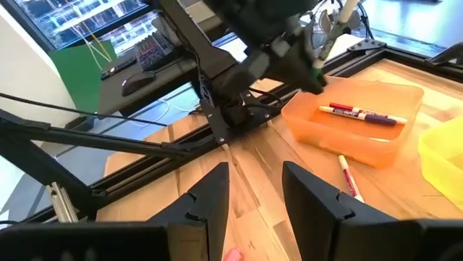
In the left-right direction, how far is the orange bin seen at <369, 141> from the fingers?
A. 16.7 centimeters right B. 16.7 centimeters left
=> A
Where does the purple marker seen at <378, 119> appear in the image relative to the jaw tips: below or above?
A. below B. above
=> B
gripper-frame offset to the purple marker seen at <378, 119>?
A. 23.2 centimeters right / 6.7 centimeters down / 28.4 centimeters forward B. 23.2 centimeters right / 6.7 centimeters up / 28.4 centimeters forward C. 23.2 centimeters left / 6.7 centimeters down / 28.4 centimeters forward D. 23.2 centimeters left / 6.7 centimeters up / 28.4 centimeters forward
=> A
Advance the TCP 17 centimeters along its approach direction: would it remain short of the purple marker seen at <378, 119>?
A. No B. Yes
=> B
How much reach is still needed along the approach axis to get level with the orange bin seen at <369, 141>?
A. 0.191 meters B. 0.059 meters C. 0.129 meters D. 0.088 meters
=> A
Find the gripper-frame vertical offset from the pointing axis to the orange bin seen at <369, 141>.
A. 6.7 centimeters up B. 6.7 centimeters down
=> B
